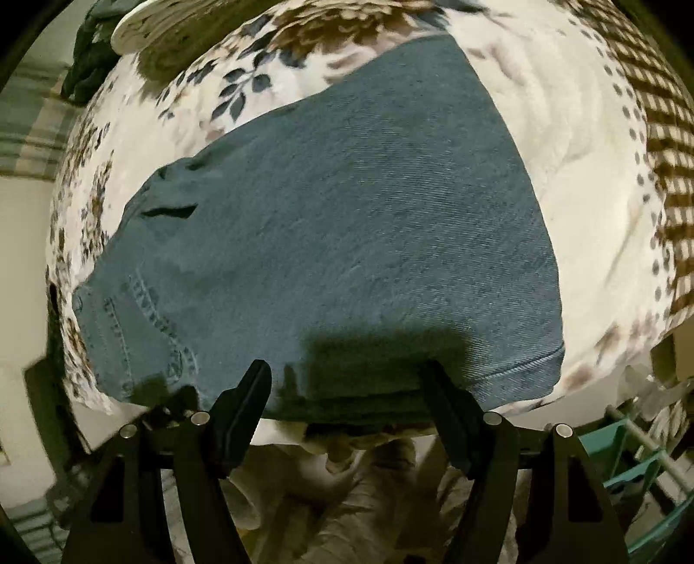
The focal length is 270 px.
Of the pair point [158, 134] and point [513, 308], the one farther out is point [158, 134].
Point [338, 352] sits 15.0 centimeters from the camera.
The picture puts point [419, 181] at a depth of 12.6 centimeters.
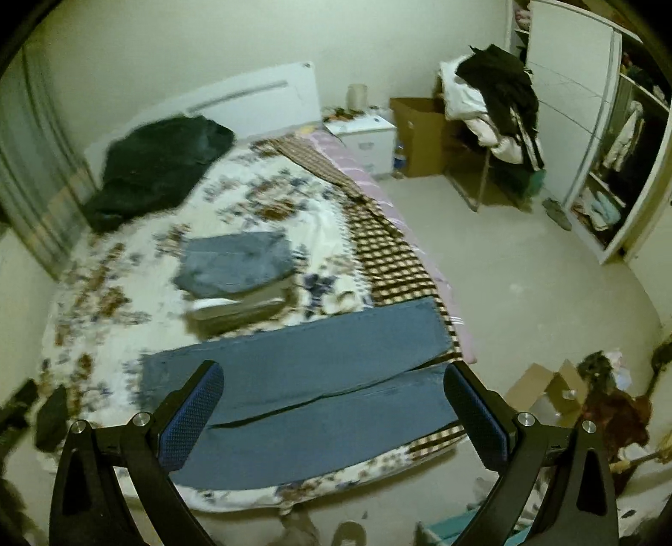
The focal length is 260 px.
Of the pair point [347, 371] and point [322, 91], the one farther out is point [322, 91].
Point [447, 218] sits 141.9 centimeters from the camera.
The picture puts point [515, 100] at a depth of 89.9 centimeters.
